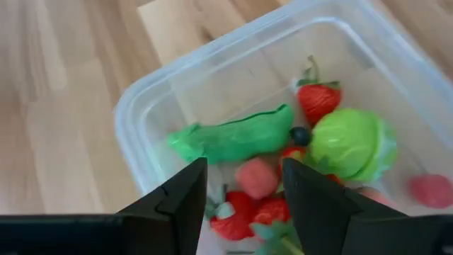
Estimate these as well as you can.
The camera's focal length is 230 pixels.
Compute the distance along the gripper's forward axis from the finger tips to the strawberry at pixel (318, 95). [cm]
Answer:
Estimated 6.6 cm.
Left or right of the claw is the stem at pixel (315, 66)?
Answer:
Right, no doubt.
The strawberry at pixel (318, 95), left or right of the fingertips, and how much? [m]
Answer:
0.054 m to the right.
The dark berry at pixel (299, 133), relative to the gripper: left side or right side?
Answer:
Right, no doubt.
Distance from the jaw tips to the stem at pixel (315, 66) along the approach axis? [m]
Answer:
Around 0.118 m forward.
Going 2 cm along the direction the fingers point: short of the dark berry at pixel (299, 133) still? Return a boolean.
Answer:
true
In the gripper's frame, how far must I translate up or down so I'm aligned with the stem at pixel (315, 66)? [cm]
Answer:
Go 3.9 cm up.
